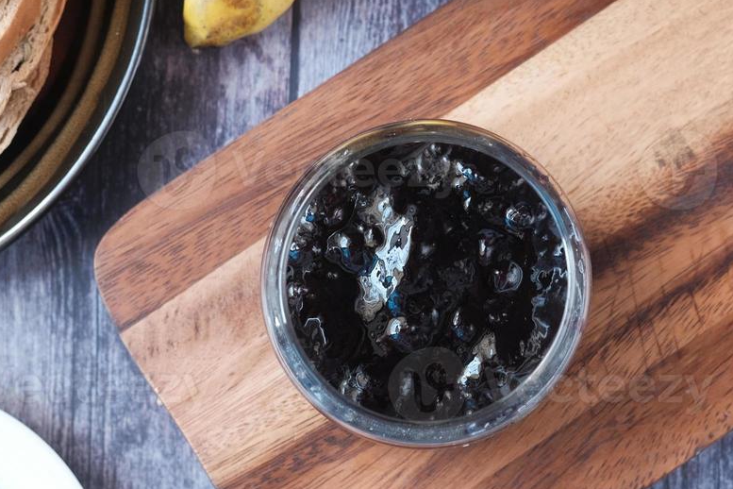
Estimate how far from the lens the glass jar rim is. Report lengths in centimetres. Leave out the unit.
34.9
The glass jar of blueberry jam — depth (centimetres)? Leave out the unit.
35.2
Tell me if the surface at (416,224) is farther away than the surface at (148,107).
No
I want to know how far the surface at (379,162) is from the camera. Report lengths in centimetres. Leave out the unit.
36.3
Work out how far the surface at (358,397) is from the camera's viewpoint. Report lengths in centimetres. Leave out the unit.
35.3
